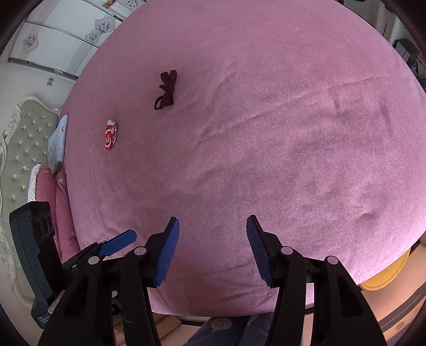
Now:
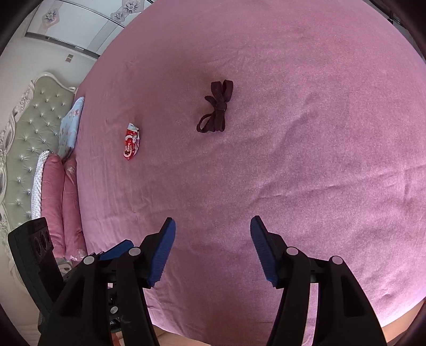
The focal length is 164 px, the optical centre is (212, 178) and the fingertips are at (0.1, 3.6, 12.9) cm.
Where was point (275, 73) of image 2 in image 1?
[206, 57]
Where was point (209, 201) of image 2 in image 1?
[167, 156]
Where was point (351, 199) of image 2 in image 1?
[275, 121]
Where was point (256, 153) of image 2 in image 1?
[195, 112]
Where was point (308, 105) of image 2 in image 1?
[229, 70]
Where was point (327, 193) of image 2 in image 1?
[251, 122]
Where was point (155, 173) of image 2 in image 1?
[129, 151]
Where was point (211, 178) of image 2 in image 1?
[167, 139]
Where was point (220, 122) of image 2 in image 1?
[168, 98]
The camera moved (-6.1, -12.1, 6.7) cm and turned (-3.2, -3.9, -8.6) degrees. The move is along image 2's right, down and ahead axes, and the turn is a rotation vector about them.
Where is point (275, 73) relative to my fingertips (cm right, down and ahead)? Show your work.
Match in image 1: (206, 57)
Lens distortion: too large to triangulate
Depth by eye: about 23.0 cm
Right of the camera: about 11.2 cm
Down from the camera: about -18.5 cm
Offset = (right, down, depth) - fingertips = (11.2, -18.5, 23.0) - (0.1, 3.6, 12.9) = (11.1, -22.1, 10.1) cm
Between the fingers? no
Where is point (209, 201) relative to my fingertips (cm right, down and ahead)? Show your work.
Match in image 1: (167, 156)
Lens distortion: small
With the camera's turn undone = (167, 156) rotated by (3.2, 3.9, 8.6) degrees = (183, 141)
Shift in y = 141 - 201 = -60 px
Pixels from centre = 141 - 178 = -37 px
Depth = (focal length * move down - pixels from centre * move ahead) / shift = (164 * (-12.1) - (-37) * 6.7) / (-60) = (-1984.4 - (-247.9)) / (-60) = -1736.5 / (-60) = 28.9 cm
Right of the camera = (x - centre x) * depth / focal length = (209 - 212) * 28.9 / 164 = -0.5 cm
Down from the camera = (y - centre y) * depth / focal length = (201 - 178) * 28.9 / 164 = 4.1 cm
Offset = (right, down, depth) - fingertips = (-0.5, 4.1, 28.9) - (0.1, 3.6, 12.9) = (-0.6, 0.5, 16.0) cm
Between the fingers? no
